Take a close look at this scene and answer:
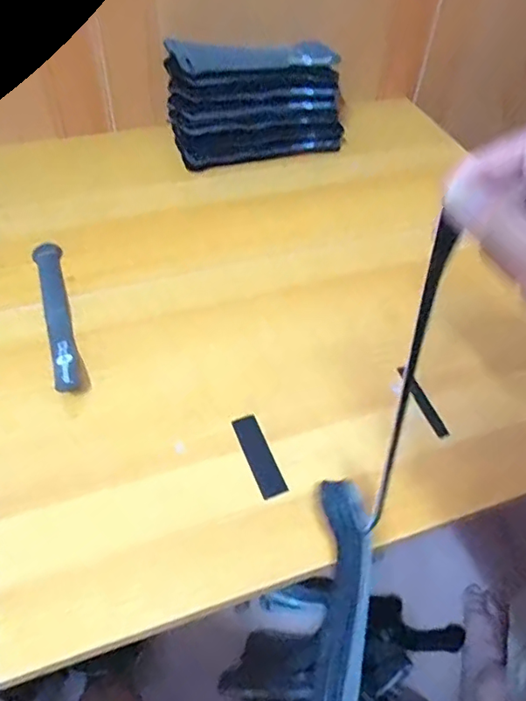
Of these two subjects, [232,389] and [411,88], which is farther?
[411,88]

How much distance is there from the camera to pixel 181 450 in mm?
402

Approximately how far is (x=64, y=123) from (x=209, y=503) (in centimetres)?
53.8

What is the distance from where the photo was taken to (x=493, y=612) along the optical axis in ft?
2.62

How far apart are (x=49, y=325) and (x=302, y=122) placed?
39.9 centimetres

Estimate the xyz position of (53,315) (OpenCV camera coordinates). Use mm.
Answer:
(-188, -32, 485)

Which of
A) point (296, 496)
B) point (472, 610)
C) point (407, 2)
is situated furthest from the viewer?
point (472, 610)

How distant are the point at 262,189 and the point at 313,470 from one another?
15.00 inches

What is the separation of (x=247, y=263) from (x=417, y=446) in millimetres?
247

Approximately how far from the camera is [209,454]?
0.40 metres

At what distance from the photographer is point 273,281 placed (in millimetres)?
536

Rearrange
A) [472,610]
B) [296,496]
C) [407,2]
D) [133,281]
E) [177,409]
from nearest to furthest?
[296,496] → [177,409] → [133,281] → [407,2] → [472,610]

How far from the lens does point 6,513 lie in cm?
36.5

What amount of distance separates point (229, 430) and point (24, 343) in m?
0.20

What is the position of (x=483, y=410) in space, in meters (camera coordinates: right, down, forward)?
(0.182, 0.049, 0.444)

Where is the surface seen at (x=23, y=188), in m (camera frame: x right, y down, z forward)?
(-0.264, -0.178, 0.594)

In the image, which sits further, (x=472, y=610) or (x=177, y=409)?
(x=472, y=610)

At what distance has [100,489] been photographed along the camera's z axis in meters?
0.38

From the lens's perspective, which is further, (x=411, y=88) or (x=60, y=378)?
(x=411, y=88)

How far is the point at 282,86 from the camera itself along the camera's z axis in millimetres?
641

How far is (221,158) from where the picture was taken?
66.0 cm

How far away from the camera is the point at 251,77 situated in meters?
0.63

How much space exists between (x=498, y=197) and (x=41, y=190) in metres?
0.51
